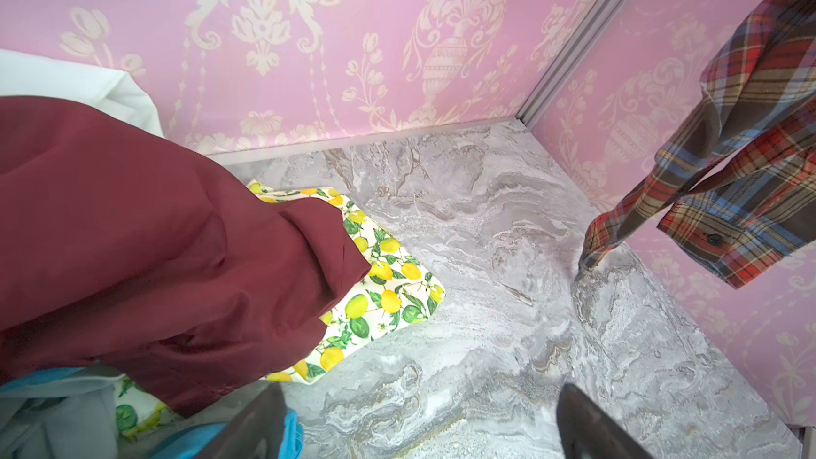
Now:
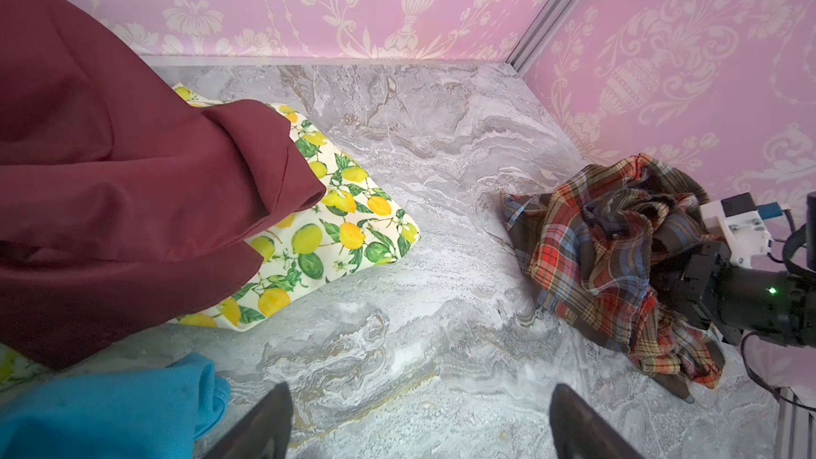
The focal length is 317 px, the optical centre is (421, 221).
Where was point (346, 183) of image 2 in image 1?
[384, 254]
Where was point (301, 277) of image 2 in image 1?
[351, 337]
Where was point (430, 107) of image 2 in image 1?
[449, 171]
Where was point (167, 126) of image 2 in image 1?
[259, 231]
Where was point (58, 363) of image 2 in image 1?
[187, 413]
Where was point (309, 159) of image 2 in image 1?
[354, 236]
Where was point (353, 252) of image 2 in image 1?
[392, 315]
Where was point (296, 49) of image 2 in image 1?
[336, 132]
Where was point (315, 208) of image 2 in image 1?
[362, 281]
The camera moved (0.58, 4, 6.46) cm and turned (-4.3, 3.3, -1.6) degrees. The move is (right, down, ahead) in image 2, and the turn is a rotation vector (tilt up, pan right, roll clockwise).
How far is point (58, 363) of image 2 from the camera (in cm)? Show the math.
In image 1: (187, 413)
Lens distortion: small, but non-square pixels can throw off triangulation
Depth by eye ≈ 17.6 cm
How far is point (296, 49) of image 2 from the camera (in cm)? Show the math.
In image 1: (336, 132)
Lens distortion: small, but non-square pixels can throw off triangulation
Depth by eye ≈ 41.5 cm
